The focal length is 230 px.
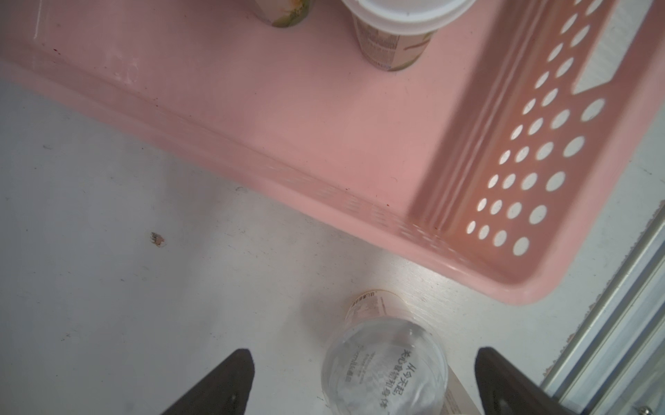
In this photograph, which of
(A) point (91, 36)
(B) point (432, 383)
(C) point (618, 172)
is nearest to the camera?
(C) point (618, 172)

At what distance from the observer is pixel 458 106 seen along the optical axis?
6.25 inches

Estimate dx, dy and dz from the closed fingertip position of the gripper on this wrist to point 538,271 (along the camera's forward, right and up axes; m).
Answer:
(0.000, 0.077, 0.030)

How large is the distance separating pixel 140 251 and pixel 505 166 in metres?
0.262

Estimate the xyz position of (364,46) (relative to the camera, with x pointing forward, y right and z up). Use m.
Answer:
(0.135, 0.009, 0.095)

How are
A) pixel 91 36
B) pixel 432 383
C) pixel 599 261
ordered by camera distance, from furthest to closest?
pixel 599 261, pixel 91 36, pixel 432 383

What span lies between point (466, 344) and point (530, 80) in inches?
7.13

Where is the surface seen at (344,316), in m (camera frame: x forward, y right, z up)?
(0.183, -0.004, -0.072)

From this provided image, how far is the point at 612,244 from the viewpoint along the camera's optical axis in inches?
6.82

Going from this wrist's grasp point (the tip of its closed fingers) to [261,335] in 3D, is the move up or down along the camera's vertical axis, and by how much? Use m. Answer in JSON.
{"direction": "down", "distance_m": 0.038}

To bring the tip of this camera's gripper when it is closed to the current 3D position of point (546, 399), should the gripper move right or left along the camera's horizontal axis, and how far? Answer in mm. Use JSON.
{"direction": "right", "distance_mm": 54}

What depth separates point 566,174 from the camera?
0.099 m

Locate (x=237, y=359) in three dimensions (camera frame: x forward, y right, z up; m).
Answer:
(0.083, -0.040, -0.047)

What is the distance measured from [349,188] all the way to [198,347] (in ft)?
0.570

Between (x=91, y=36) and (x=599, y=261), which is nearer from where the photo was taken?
(x=91, y=36)

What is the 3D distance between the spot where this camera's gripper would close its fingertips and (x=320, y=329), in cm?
9.9

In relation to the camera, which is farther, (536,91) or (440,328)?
(440,328)

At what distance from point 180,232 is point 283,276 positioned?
0.084 m

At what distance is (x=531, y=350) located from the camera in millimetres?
187

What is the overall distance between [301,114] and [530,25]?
0.157m

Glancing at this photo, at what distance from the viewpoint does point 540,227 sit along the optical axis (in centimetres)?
10.2

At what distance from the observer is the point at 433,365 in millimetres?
119

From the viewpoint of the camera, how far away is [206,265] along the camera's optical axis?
7.06 inches

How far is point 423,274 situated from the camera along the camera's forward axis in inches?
6.97

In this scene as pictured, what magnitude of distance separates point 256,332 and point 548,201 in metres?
0.205

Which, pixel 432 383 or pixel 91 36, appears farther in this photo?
pixel 91 36

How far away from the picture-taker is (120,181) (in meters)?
0.170
